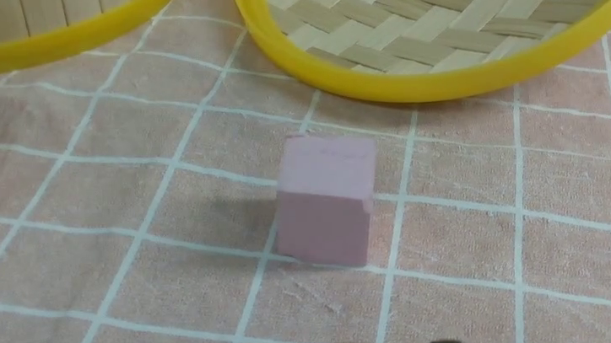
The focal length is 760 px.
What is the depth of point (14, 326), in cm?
25.8
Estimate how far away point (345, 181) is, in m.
0.267
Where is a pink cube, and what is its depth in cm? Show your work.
Pixel: (328, 164)
Edges: (321, 263), (329, 137)
Size in pixels = sqrt((329 - 321)^2 + (263 - 137)^2) = 126 px
True size: about 4.7 cm
Distance = focal length * true size / size in pixels = 760 * 4.7 / 126 = 28.3 cm
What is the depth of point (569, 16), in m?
0.359
